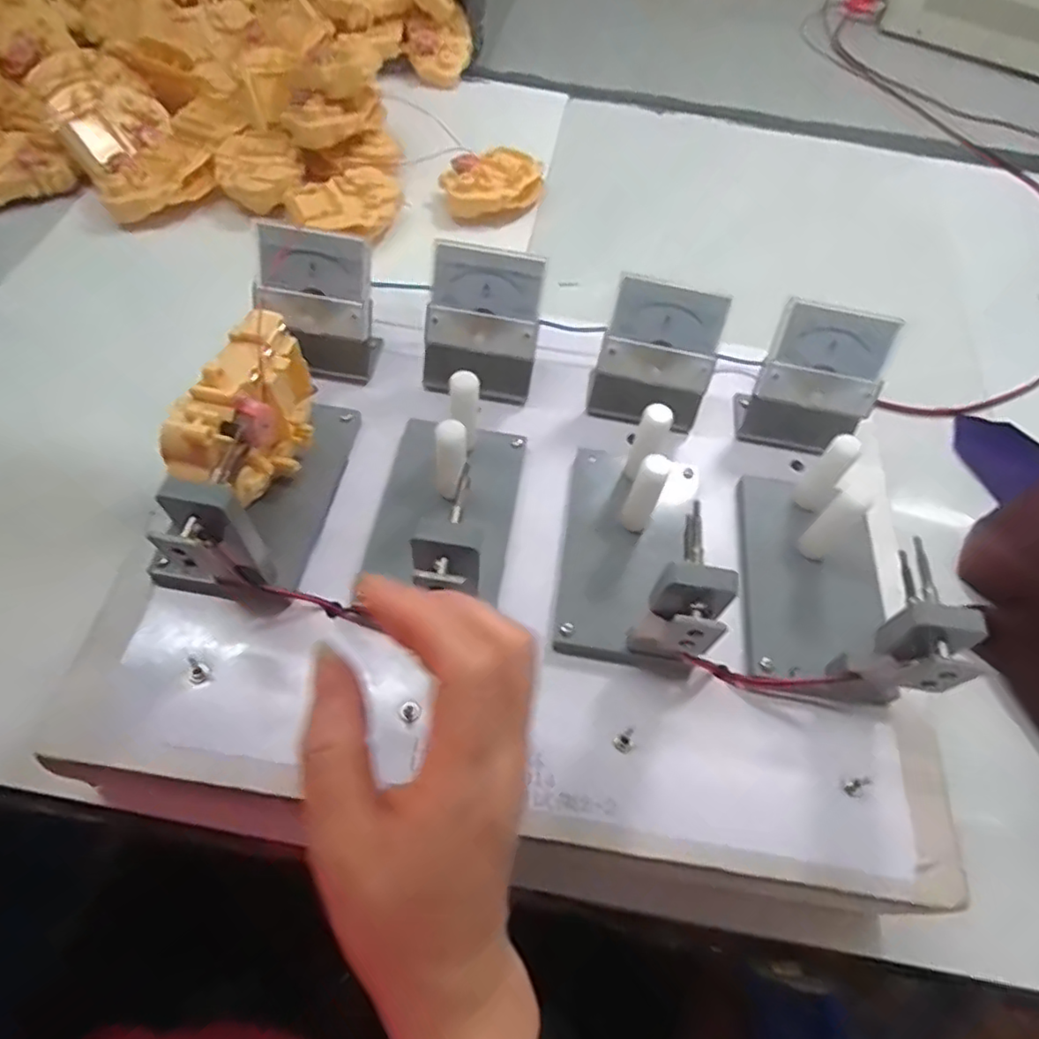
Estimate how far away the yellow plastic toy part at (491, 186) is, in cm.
58.1
